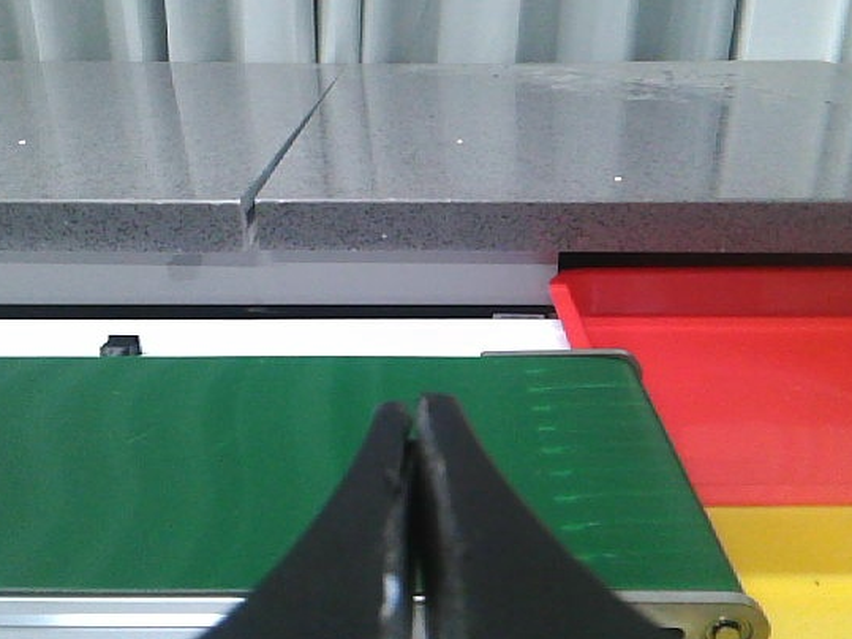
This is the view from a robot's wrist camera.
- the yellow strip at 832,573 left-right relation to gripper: right
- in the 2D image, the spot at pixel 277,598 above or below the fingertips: below
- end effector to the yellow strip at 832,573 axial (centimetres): 17.6
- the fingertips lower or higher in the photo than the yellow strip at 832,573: higher
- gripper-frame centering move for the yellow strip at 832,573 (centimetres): right 18.2, then down 18.3
